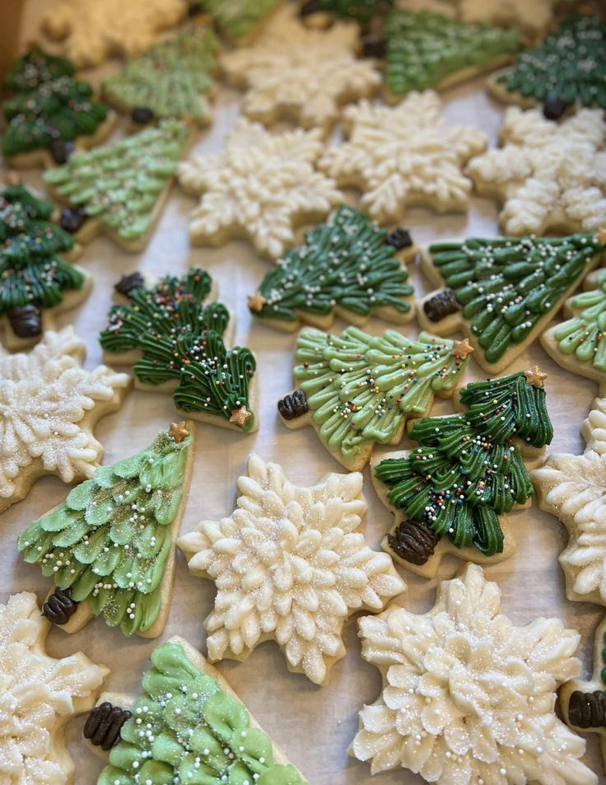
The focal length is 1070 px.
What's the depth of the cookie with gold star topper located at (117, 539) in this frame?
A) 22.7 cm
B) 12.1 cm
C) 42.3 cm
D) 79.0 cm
C

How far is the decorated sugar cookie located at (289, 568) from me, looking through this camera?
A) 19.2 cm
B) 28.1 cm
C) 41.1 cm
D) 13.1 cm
C

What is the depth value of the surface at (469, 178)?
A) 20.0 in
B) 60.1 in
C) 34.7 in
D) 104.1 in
A

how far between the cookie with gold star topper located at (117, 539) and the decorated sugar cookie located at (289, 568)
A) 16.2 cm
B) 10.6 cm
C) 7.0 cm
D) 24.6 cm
C

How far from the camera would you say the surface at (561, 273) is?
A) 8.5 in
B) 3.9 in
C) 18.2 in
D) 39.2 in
C

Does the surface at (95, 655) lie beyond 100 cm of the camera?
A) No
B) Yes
A

